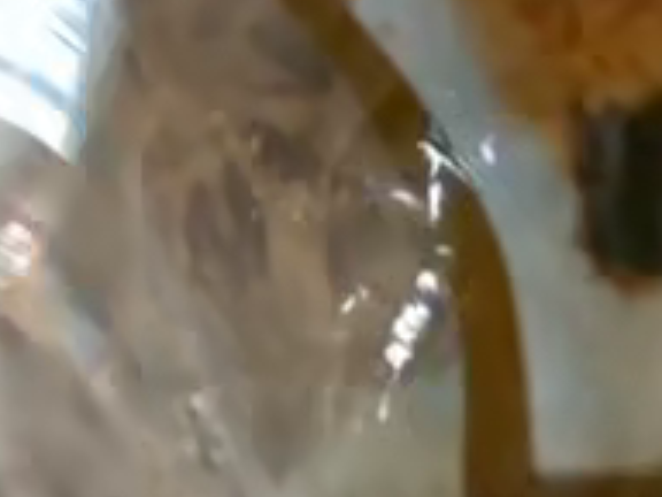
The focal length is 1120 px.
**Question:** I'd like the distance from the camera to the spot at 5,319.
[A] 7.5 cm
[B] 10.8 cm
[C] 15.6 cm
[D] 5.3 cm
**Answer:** C

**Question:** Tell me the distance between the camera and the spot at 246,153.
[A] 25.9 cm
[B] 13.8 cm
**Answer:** B

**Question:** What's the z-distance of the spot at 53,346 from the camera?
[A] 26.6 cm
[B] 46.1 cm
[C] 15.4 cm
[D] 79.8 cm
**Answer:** C

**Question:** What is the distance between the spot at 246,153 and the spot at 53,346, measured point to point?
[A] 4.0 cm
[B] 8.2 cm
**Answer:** A

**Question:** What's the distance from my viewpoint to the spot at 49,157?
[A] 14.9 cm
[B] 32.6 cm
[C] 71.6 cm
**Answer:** A

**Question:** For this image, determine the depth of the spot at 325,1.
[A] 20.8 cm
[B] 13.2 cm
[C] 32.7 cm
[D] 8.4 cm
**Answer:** B

